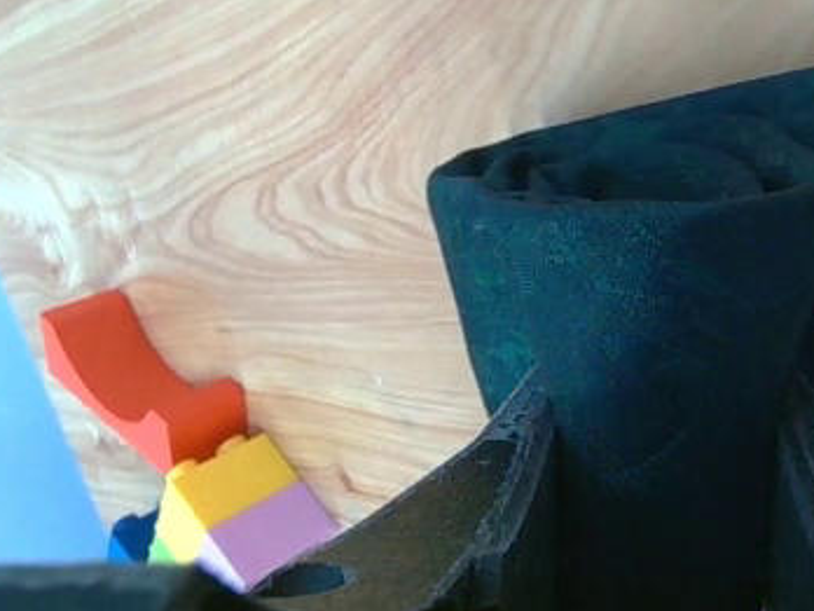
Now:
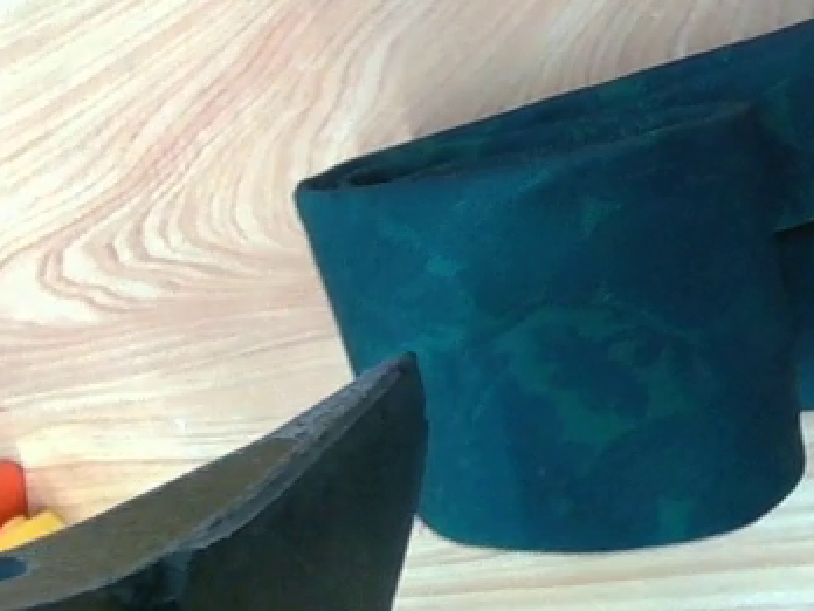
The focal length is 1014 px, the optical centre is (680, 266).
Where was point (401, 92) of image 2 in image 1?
[616, 57]
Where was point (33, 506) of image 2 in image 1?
[252, 428]
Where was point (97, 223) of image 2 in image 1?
[306, 162]
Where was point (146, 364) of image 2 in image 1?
[348, 313]
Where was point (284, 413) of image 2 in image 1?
[475, 391]
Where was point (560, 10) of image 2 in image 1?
out of view
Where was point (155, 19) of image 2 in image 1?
out of view
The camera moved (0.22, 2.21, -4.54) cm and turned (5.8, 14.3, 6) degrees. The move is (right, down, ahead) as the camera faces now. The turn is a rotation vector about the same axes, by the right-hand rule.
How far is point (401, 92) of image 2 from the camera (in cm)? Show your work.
Same point in image 1: (616, 57)
Lens distortion: small
With the camera's turn undone = (616, 57) rotated by (-5.8, -14.3, -6) degrees = (338, 176)
Shift in y = 176 − 92 = 84 px
Pixels from centre = 176 − 266 = -90 px
Depth = (focal length × move down − pixels from centre × move ahead) ÷ shift = (1014 × 2.21 − (-90) × (-4.54)) ÷ 84 = (2240.94 − 408.6) ÷ 84 = 1832.34 ÷ 84 = 21.8 cm
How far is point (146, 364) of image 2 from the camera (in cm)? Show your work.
Same point in image 1: (348, 313)
Lens distortion: small
With the camera's turn undone = (348, 313) rotated by (-5.8, -14.3, -6) degrees = (43, 484)
Shift in y = 484 − 364 = 120 px
Pixels from centre = 484 − 266 = 218 px
Depth = (focal length × move down − pixels from centre × move ahead) ÷ shift = (1014 × 2.21 − 218 × (-4.54)) ÷ 120 = (2240.94 − (-989.72)) ÷ 120 = 3230.66 ÷ 120 = 26.9 cm
